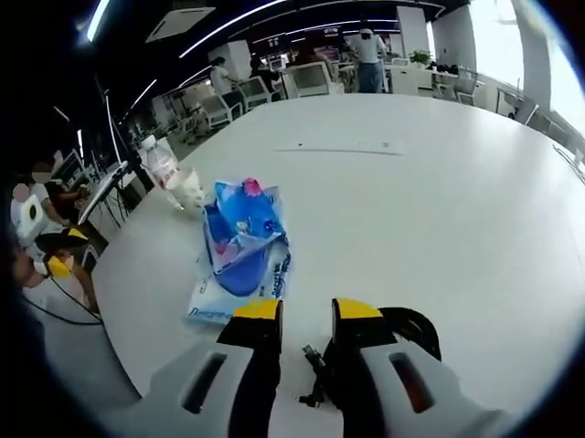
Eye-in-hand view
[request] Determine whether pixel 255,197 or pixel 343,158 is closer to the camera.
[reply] Pixel 255,197.
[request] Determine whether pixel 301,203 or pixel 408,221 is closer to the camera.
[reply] Pixel 408,221.
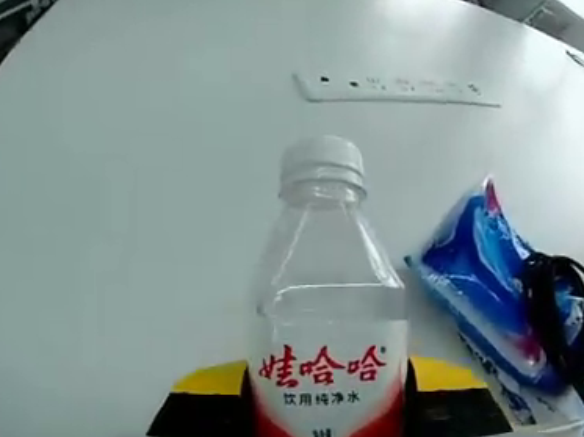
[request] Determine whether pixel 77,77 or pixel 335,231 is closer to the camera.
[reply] Pixel 335,231.
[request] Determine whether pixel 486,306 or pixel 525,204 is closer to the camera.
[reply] Pixel 486,306.
